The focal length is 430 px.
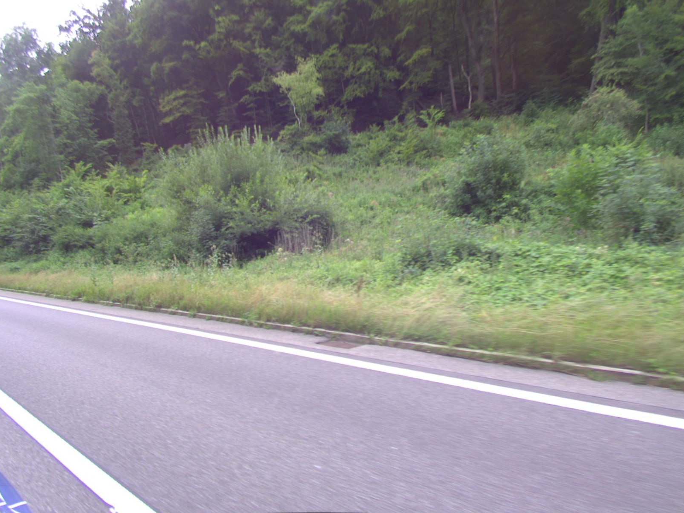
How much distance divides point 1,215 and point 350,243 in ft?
116

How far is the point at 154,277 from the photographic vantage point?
671 inches

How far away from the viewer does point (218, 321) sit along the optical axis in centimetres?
1044

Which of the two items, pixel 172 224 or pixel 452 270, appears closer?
pixel 452 270

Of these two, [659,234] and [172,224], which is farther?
[172,224]

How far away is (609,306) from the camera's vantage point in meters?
6.55

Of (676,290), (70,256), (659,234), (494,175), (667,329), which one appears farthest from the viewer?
(70,256)

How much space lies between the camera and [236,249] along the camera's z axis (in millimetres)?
20109

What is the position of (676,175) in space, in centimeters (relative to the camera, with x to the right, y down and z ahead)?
(1572, -373, 2084)

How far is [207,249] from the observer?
19.2m

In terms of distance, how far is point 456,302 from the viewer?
827cm

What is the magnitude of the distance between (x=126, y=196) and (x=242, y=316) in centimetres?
3258

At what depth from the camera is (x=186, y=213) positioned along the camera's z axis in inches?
930

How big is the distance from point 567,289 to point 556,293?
0.61ft

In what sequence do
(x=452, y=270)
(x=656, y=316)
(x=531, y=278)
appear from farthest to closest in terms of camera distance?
1. (x=452, y=270)
2. (x=531, y=278)
3. (x=656, y=316)

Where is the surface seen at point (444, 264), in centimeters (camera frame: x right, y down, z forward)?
(288, 23, 1219)

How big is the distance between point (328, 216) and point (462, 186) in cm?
815

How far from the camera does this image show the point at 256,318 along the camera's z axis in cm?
974

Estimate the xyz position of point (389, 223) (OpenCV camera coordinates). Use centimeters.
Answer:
(293, -198, 2677)

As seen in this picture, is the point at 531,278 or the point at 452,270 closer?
the point at 531,278

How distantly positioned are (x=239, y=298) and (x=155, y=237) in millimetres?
17282

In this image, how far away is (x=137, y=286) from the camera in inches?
608

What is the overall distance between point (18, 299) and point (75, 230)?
36.0 feet
